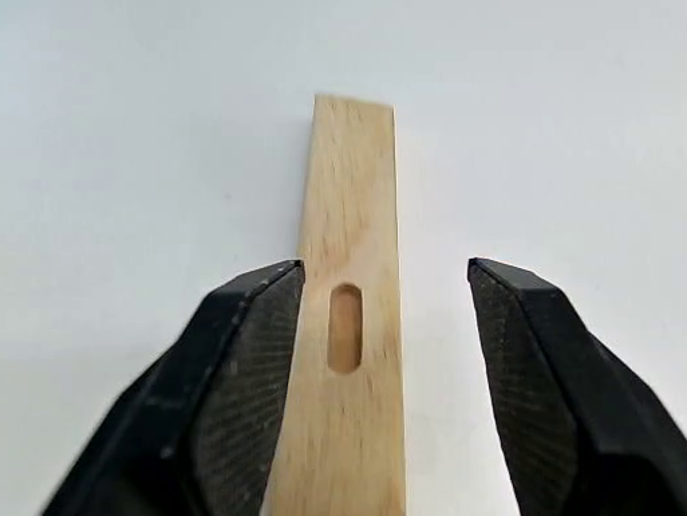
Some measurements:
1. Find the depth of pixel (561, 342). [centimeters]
5.9 cm
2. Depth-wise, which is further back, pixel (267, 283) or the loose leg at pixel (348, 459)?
the loose leg at pixel (348, 459)
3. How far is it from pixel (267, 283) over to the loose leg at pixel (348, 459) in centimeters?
5.4 cm
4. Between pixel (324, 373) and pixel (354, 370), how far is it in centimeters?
0.9 cm
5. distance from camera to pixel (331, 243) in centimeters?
13.6 cm
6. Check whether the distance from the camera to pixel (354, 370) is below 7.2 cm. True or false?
false
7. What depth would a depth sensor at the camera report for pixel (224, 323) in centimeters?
6.8 cm
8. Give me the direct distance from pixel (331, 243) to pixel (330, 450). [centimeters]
6.3 cm
